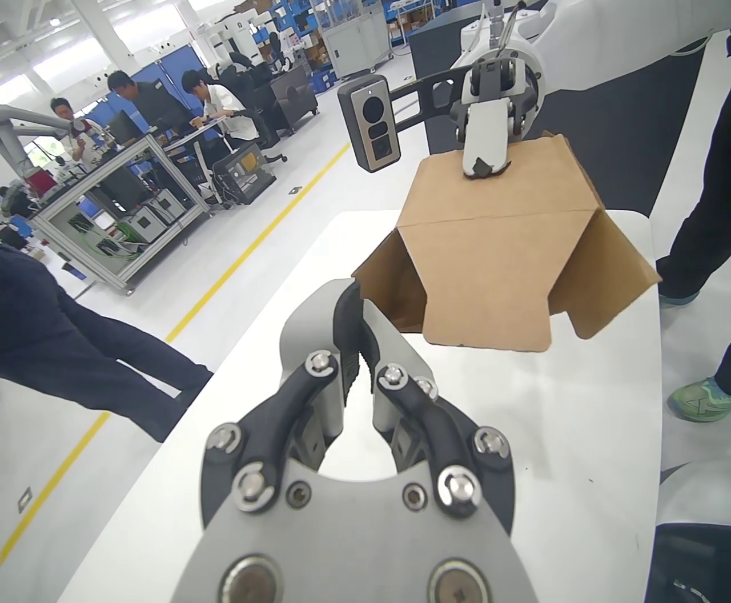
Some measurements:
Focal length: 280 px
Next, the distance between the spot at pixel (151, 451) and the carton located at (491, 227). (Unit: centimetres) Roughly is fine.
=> 176 cm
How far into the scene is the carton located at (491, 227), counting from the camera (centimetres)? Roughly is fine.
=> 11 cm
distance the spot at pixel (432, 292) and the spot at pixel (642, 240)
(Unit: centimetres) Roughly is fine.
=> 45 cm
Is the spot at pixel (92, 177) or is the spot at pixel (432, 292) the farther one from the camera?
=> The spot at pixel (92, 177)
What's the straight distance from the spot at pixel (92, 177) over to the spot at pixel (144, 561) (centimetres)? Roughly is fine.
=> 299 cm
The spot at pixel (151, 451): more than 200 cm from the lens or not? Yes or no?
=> No
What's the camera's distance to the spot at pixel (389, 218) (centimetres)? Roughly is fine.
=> 60 cm
